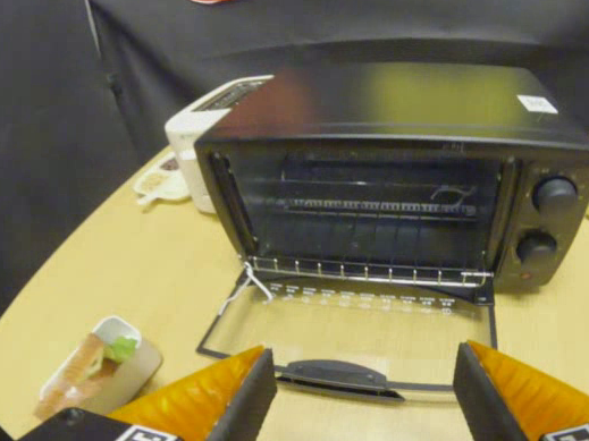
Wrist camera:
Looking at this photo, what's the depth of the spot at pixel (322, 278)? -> 36.5 centimetres
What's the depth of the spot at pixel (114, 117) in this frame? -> 86.3 centimetres
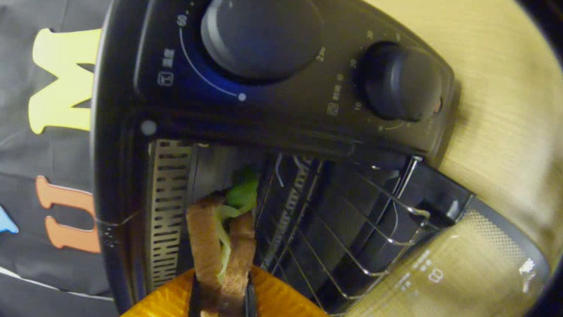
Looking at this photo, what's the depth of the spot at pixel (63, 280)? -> 48.6 centimetres
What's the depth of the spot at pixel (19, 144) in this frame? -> 37.3 centimetres
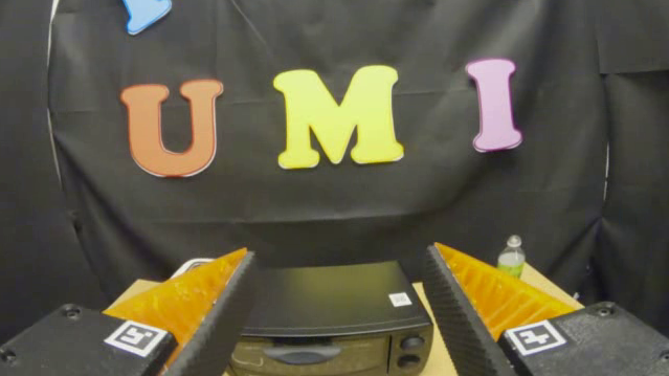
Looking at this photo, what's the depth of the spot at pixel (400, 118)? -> 85.2 centimetres
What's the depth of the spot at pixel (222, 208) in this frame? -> 86.2 centimetres
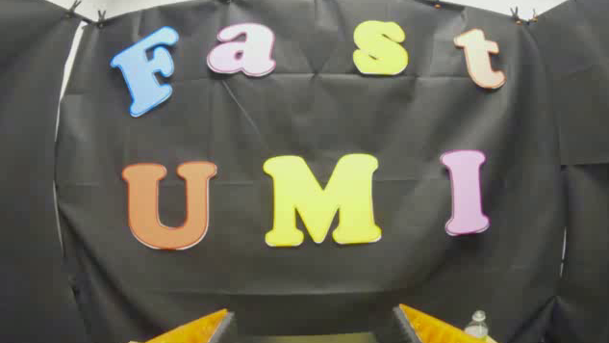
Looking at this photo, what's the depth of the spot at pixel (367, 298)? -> 80.8 centimetres
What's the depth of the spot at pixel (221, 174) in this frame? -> 86.6 centimetres
